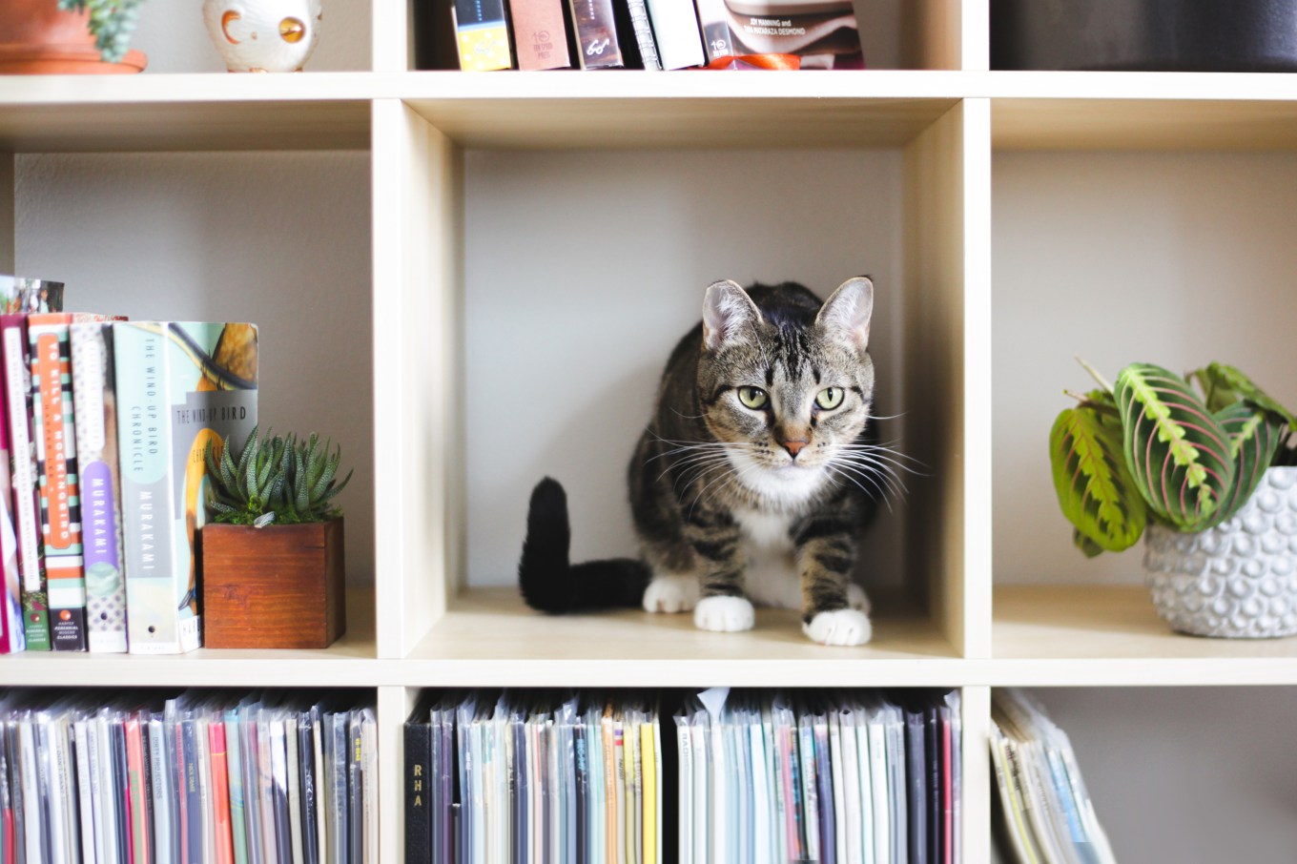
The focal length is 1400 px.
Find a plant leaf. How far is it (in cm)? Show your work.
Pixel: (1173, 446)
Opposite edges: (1138, 363), (1205, 523)
Span in pixels = sqrt((1205 - 1138)**2 + (523 - 363)**2) = 173 px
Physical span ~ 10.2 cm
Distance from the camera = focal length * physical span / span in pixels = 1400 * 10.2 / 173 = 82.5 cm
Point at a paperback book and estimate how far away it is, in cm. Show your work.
Pixel: (170, 460)
Opposite edges: (152, 651), (191, 322)
Span in pixels = sqrt((191 - 152)**2 + (651 - 322)**2) = 331 px
Physical span ~ 19.9 cm
Distance from the camera = focal length * physical span / span in pixels = 1400 * 19.9 / 331 = 84.2 cm
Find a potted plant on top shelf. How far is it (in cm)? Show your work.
Pixel: (273, 545)
Opposite edges: (270, 647), (275, 436)
Span in pixels = sqrt((275 - 270)**2 + (647 - 436)**2) = 211 px
Physical span ~ 12.8 cm
Distance from the camera = focal length * physical span / span in pixels = 1400 * 12.8 / 211 = 84.9 cm
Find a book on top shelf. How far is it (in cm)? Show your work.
Pixel: (58, 474)
Opposite edges: (51, 313), (69, 650)
Span in pixels = sqrt((69 - 51)**2 + (650 - 313)**2) = 337 px
Physical span ~ 20.3 cm
Distance from the camera = focal length * physical span / span in pixels = 1400 * 20.3 / 337 = 84.3 cm
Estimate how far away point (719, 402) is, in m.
0.915
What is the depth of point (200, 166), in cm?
105.1
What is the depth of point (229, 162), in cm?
105.0
